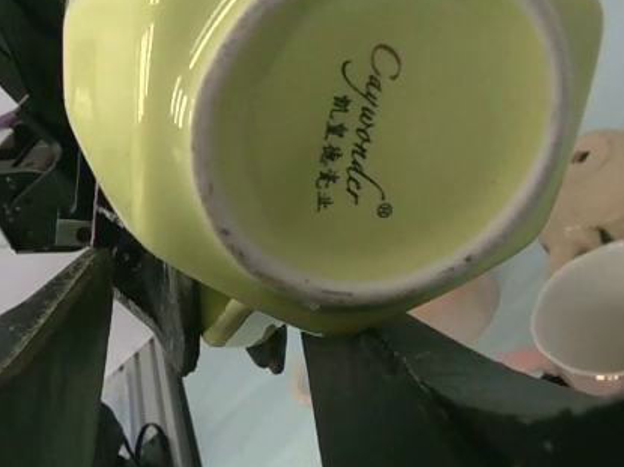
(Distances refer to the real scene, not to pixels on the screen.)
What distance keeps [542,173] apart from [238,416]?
61.3cm

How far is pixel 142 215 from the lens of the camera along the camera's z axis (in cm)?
8.3

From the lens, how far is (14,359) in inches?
3.08

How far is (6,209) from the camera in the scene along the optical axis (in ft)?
1.06

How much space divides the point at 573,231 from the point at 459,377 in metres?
0.41

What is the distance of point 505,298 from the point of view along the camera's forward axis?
551mm

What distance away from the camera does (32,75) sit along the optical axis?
0.924 ft

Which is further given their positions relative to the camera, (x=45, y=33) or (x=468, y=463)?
(x=45, y=33)

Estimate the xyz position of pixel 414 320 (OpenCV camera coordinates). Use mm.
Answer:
(15, 13, 102)

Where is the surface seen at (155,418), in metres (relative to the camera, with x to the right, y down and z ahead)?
(-0.182, 0.214, 0.746)

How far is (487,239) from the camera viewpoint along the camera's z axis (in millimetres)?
91

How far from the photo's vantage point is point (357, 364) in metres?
0.10

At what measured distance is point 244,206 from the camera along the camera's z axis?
0.263 feet

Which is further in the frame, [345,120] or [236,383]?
[236,383]

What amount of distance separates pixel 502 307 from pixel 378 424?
0.48 meters

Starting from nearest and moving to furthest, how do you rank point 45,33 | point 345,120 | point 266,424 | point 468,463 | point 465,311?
point 468,463, point 345,120, point 45,33, point 465,311, point 266,424

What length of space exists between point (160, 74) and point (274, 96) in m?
0.01

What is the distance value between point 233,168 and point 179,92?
1.1 cm

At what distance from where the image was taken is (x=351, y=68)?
0.08 metres

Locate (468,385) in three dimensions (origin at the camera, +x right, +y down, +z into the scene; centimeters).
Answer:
(1.7, 1.7, 7.6)

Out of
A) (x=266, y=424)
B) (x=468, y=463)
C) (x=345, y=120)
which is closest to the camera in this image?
(x=468, y=463)

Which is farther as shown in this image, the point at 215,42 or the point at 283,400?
the point at 283,400

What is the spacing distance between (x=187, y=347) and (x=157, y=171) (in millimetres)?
98
